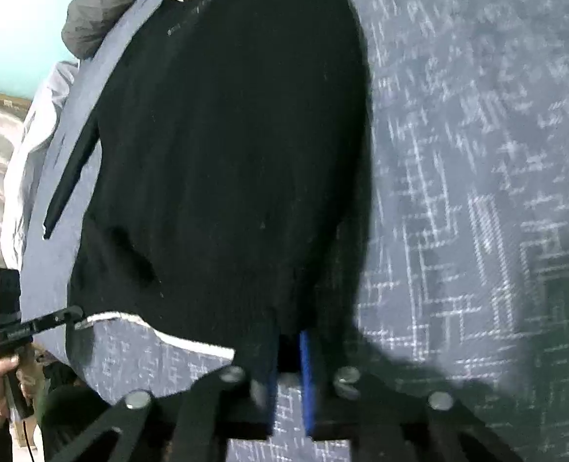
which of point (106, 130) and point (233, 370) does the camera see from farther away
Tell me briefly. I'd go with point (106, 130).
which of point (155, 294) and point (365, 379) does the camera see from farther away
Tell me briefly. I'd go with point (155, 294).
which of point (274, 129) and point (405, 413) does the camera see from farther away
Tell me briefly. I'd go with point (274, 129).
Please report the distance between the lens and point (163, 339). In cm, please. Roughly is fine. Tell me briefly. Depth: 20 centimeters.
